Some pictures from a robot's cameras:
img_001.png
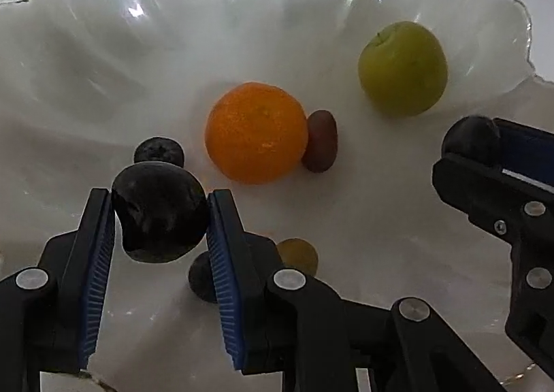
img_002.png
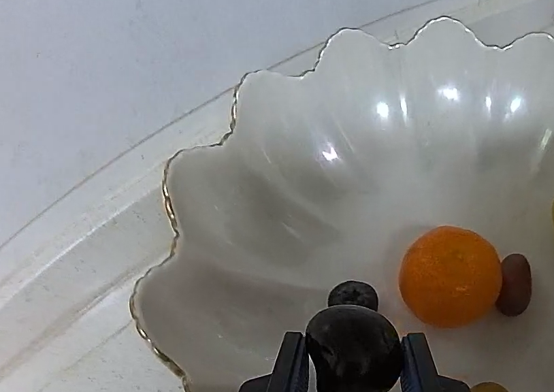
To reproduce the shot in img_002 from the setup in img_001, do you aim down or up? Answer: Up.
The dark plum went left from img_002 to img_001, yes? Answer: Yes.
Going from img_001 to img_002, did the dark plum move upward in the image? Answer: No.
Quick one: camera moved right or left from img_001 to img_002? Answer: Left.
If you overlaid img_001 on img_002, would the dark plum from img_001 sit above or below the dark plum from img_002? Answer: Above.
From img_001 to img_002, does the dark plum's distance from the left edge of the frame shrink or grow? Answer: Grow.
